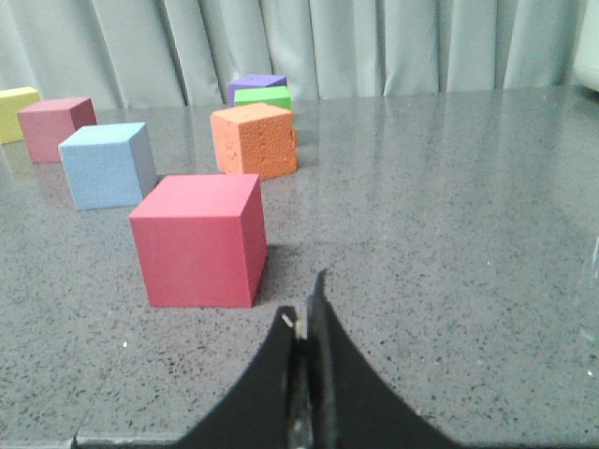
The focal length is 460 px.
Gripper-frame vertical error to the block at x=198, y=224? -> 0.022 meters down
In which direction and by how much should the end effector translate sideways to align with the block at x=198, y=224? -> 0.057 meters left
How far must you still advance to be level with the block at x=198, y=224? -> ~0.132 meters
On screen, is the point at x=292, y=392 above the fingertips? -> no
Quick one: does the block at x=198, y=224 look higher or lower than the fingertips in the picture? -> higher
